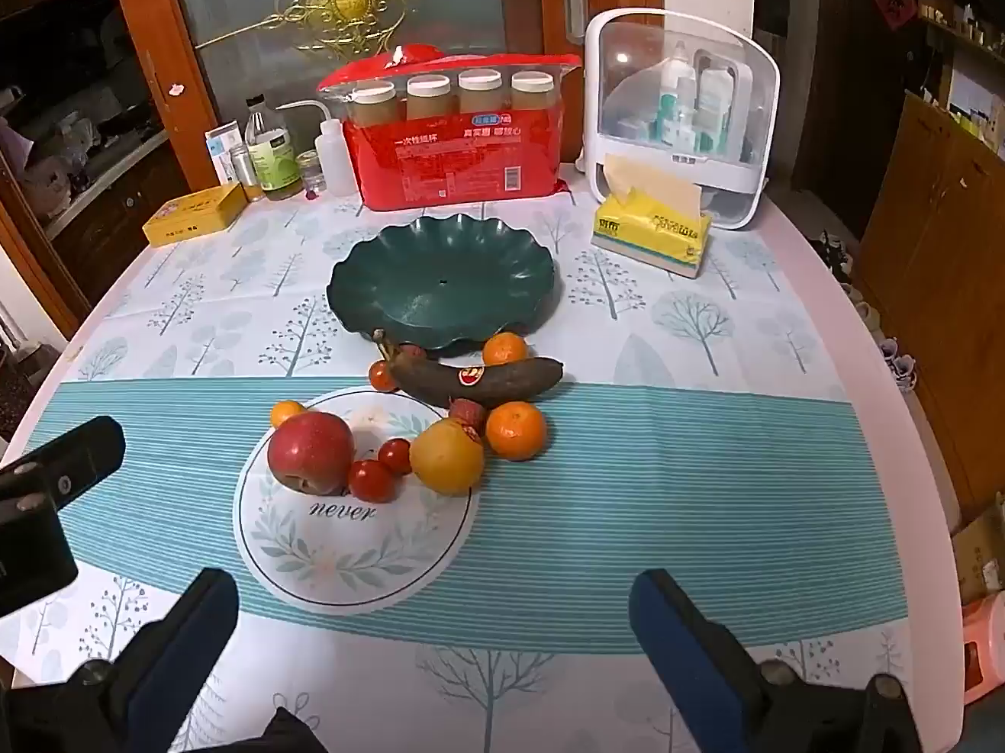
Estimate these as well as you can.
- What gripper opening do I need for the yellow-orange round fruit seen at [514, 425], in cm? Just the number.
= 4.6
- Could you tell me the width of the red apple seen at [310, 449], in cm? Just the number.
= 6.3
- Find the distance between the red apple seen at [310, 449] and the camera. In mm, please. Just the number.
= 319
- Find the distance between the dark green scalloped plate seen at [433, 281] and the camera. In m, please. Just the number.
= 0.490
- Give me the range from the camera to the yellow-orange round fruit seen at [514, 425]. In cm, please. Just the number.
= 33.7
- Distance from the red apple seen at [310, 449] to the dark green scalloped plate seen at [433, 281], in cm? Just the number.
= 26.2
